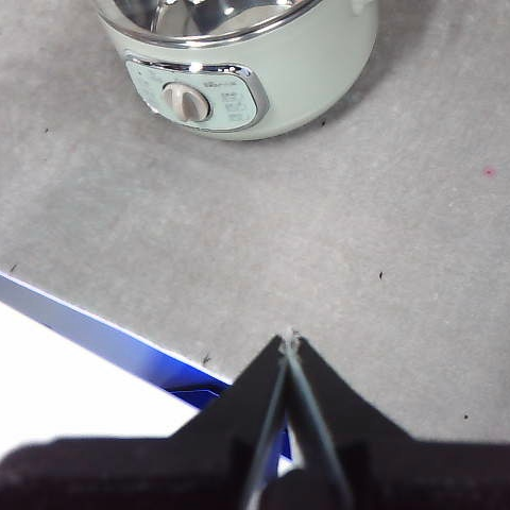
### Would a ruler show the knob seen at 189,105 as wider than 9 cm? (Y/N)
N.

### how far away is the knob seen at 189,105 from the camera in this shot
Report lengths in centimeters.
Approximately 39.4 cm.

